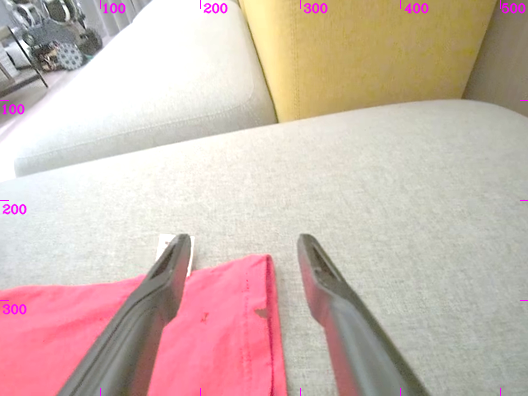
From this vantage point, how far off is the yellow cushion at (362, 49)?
41 cm.
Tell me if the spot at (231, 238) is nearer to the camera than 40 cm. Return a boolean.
True
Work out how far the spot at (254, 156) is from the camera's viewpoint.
31 cm.
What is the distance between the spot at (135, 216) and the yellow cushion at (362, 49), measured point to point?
38 cm.
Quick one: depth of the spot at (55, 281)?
21 cm.
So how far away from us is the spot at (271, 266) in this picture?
19 cm.
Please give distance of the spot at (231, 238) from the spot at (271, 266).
5 cm.
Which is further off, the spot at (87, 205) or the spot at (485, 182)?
The spot at (87, 205).
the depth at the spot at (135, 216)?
25 cm.
